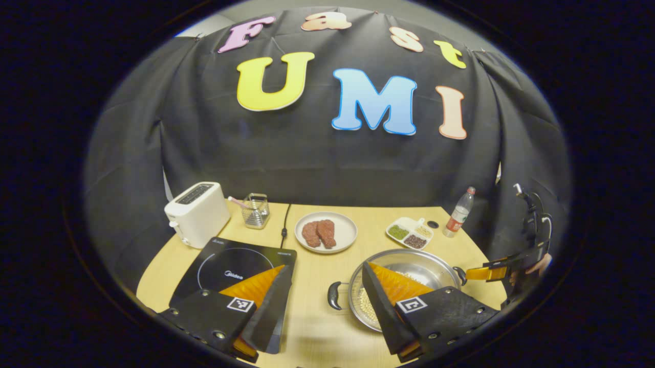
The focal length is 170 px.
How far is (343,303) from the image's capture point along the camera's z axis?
11.86 inches

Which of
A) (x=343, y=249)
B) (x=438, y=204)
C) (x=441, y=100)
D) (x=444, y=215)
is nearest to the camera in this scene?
(x=343, y=249)

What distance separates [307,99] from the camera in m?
0.587

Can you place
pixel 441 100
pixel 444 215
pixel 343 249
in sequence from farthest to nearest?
1. pixel 444 215
2. pixel 441 100
3. pixel 343 249

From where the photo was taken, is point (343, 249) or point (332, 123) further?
point (332, 123)

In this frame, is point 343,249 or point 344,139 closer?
point 343,249

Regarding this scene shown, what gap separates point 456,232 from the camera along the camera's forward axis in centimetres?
52.0

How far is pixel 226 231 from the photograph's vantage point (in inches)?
21.15

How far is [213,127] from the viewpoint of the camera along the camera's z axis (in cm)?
60.3

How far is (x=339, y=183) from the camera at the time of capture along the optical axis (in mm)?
770

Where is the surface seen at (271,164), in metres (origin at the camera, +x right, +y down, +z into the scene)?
(-0.258, -0.116, 0.715)

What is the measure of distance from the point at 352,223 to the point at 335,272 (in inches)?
9.35

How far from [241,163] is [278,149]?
0.683ft

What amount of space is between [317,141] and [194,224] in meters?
0.596

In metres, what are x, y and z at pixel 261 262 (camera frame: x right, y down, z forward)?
(-0.178, 0.231, 0.371)

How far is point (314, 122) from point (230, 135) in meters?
0.401

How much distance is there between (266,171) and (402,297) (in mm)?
753

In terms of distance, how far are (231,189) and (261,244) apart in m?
0.441

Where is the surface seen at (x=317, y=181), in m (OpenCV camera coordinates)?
(-0.049, -0.031, 0.761)

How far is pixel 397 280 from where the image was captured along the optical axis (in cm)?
11.0

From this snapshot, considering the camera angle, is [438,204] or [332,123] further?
[438,204]

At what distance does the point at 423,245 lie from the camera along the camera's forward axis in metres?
0.493

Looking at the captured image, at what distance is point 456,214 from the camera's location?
1.661 ft
